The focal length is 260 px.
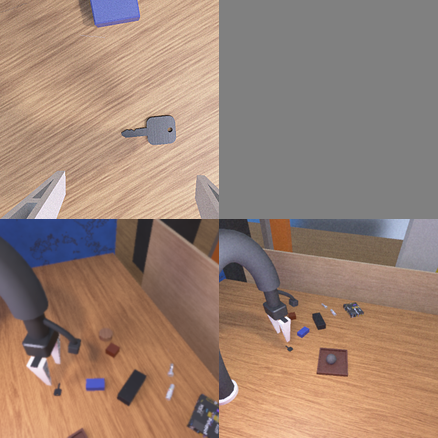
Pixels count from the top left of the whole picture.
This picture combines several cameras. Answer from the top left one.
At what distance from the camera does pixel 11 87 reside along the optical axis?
201 millimetres

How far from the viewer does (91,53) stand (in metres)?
0.191

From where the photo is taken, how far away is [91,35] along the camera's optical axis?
0.618 feet

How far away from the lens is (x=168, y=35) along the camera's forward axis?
0.185 m

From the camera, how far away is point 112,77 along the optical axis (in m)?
0.194

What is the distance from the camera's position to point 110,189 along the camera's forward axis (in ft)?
0.702

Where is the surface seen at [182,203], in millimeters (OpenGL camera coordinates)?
(60, -76, -213)

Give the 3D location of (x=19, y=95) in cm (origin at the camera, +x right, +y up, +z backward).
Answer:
(-6.7, 1.1, -20.2)

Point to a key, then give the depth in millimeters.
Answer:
[156,130], 198 millimeters

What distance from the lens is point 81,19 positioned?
18.6cm

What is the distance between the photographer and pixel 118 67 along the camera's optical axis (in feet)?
0.631
